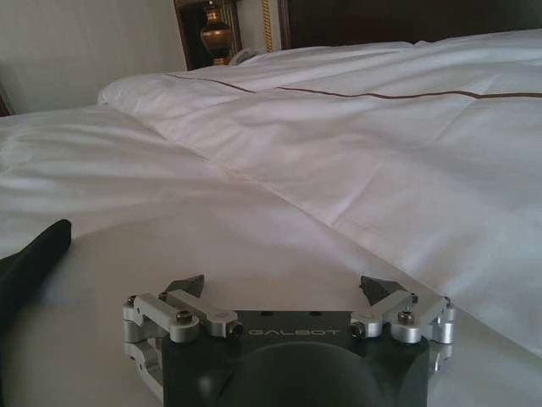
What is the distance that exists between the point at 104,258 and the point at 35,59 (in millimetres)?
3302

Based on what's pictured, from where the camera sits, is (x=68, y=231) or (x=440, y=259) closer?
(x=440, y=259)

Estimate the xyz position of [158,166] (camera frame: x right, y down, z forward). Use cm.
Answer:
(-14.6, -5.3, 44.6)

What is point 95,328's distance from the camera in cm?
18.1

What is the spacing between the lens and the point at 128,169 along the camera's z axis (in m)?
0.450

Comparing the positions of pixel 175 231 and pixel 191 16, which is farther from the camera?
pixel 191 16

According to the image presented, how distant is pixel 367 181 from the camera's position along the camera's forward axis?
0.245 meters

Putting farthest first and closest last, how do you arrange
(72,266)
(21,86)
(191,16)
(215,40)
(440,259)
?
(191,16) → (21,86) → (215,40) → (72,266) → (440,259)

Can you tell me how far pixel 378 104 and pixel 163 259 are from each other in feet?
0.888

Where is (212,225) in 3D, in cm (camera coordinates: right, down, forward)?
(-4.4, 1.5, 26.2)

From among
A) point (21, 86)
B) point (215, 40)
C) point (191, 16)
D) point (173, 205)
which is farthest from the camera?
point (191, 16)

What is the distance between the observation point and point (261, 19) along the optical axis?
209.8 cm

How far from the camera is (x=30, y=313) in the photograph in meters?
0.198

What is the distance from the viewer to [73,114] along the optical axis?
103.4 cm

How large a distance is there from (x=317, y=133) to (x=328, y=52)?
3.673 feet

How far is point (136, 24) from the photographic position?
3023 mm

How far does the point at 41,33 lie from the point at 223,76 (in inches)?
111.06

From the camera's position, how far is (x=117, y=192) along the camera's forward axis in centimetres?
38.0

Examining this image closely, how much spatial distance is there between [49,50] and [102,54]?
405 millimetres

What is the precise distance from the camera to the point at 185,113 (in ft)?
2.081

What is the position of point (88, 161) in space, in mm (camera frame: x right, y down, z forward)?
(-266, -66, 491)

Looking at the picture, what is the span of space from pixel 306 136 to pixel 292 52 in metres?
1.325

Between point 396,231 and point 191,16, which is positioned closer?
point 396,231
